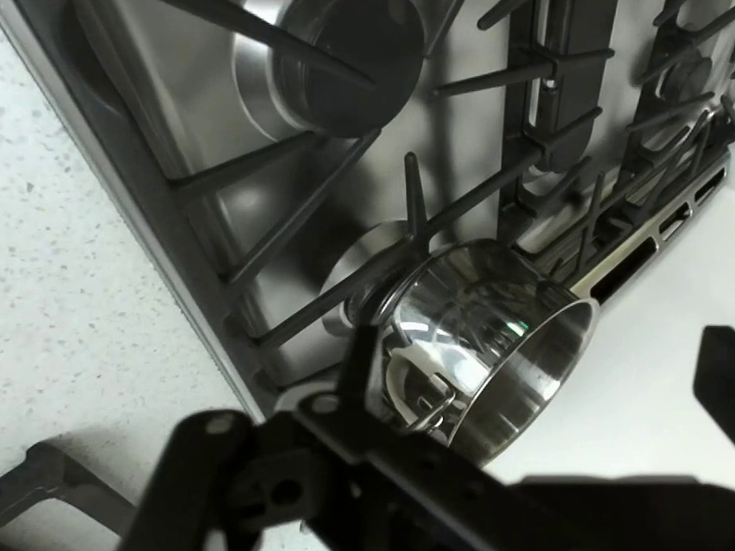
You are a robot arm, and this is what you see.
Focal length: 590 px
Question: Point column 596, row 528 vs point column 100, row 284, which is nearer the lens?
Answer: point column 596, row 528

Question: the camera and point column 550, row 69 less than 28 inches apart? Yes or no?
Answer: yes

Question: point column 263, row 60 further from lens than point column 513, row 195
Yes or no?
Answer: no

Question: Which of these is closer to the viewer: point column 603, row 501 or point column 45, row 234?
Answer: point column 603, row 501

